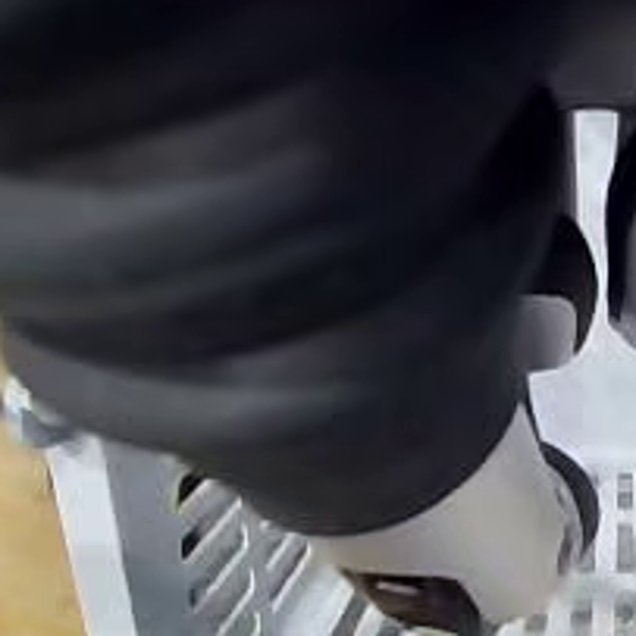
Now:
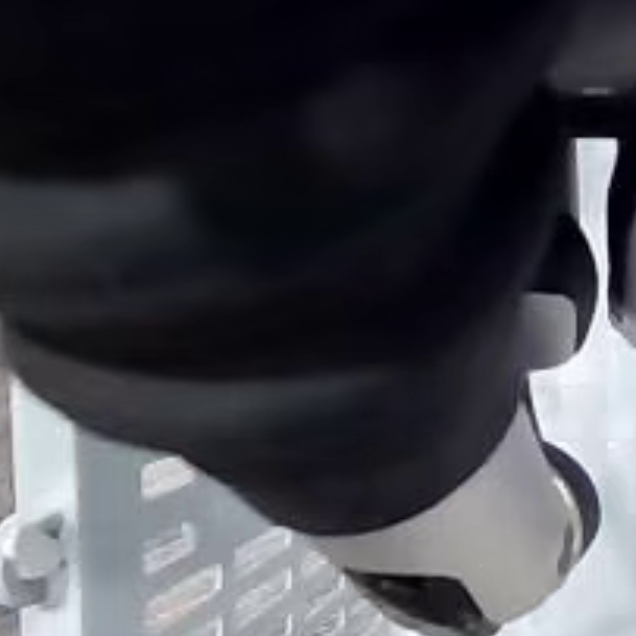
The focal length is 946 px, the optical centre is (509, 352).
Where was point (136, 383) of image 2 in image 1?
on the gripper
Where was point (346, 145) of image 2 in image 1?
on the gripper
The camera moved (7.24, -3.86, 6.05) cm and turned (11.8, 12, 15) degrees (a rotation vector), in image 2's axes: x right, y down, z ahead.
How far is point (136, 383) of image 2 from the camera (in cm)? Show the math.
In image 1: it moves with the camera, so can't triangulate
Depth ≈ 6.5 cm
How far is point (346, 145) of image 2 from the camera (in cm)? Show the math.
In image 1: it moves with the camera, so can't triangulate
Depth ≈ 5.2 cm
